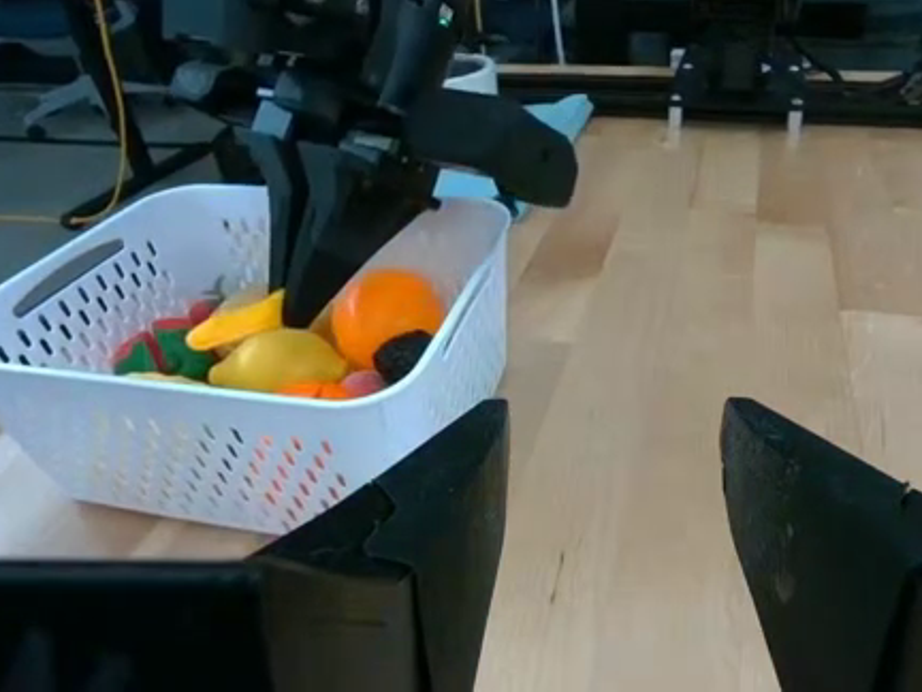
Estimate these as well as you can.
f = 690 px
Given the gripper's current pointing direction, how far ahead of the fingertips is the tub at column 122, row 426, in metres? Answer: 0.11 metres.
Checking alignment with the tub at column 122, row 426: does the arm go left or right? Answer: Pretty sure it's left.
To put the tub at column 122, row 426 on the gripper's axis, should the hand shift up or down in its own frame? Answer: Shift down.
